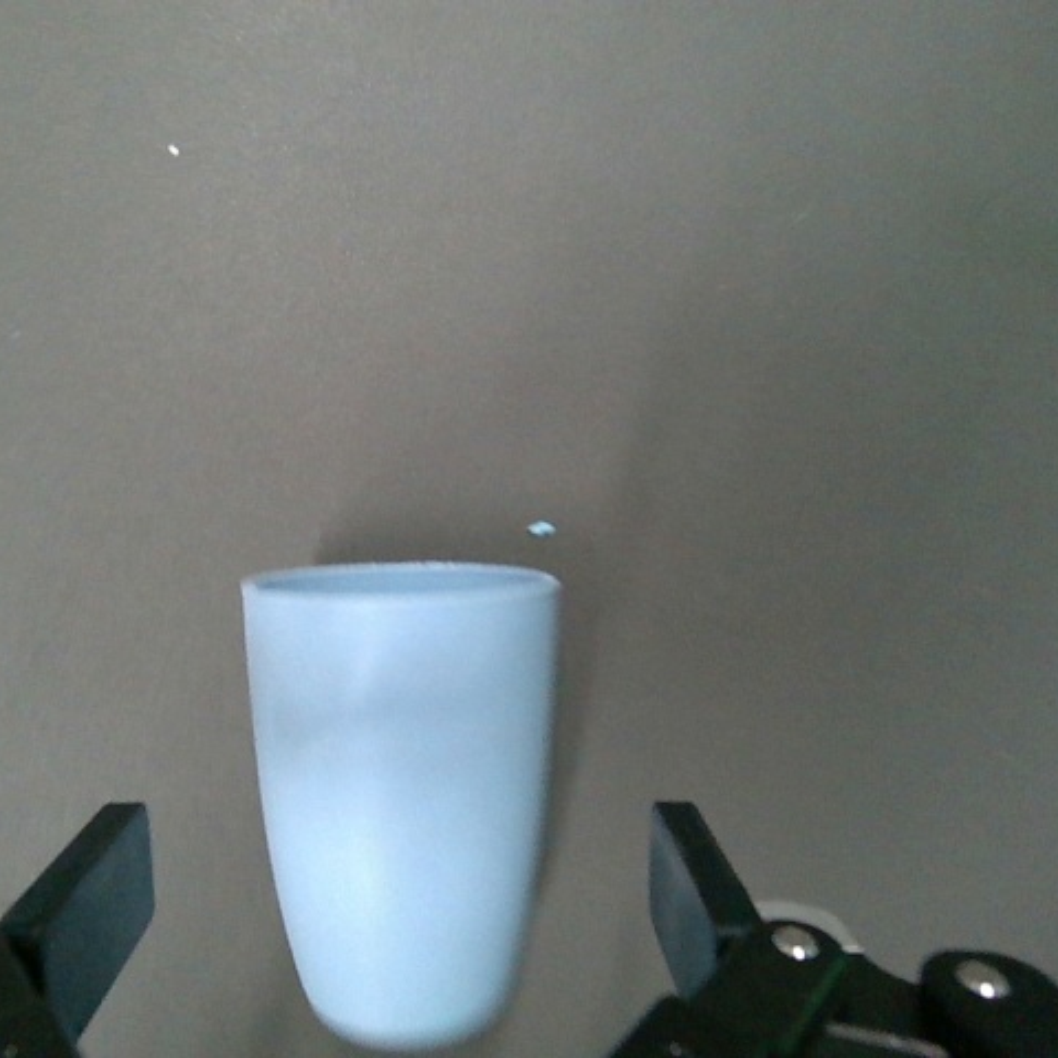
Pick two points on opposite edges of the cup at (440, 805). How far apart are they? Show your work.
True size ≈ 8.2 cm
Opposite edges: (263, 805), (545, 805)
Apparent size = 545 − 263 = 282 px
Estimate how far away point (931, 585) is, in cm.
28.0
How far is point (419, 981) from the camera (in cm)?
22.8
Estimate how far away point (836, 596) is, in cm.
27.7
